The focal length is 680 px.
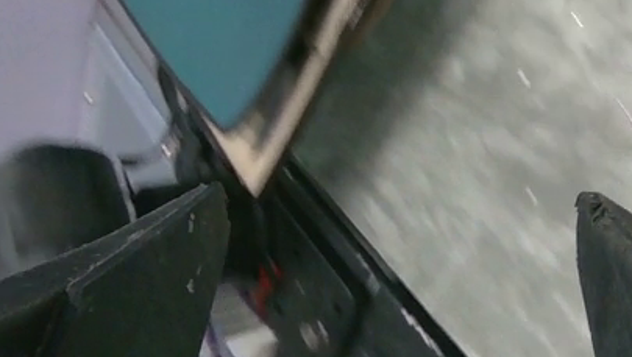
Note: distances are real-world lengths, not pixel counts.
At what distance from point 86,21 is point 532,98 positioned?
470mm

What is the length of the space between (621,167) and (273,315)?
0.774 feet

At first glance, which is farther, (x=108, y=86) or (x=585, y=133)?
(x=108, y=86)

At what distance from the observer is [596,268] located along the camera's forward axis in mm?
122

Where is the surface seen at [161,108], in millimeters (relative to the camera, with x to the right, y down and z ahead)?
(-108, -52, 508)

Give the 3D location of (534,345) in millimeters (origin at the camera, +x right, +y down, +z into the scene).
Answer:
(84, 64, 257)

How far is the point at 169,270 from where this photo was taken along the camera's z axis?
0.121 metres

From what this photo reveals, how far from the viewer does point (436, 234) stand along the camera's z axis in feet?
0.969

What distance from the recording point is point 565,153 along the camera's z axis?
23.3 cm

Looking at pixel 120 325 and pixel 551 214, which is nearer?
pixel 120 325

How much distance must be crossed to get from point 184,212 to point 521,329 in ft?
0.575

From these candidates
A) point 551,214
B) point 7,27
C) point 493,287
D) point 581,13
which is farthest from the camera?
point 7,27

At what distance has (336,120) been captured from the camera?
1.134ft

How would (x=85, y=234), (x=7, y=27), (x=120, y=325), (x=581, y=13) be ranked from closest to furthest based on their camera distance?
(x=120, y=325) → (x=581, y=13) → (x=85, y=234) → (x=7, y=27)

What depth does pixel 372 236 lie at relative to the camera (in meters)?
0.332

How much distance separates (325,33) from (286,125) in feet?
0.158

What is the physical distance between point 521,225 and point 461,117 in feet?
0.167

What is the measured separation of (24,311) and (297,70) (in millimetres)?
217

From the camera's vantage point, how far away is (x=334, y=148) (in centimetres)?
34.9

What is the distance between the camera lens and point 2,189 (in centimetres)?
32.4

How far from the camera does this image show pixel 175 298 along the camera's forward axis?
12.5 centimetres

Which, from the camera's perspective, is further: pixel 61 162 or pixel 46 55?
pixel 46 55

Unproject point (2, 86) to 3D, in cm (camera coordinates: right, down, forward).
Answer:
(-25.9, -8.0, 61.0)
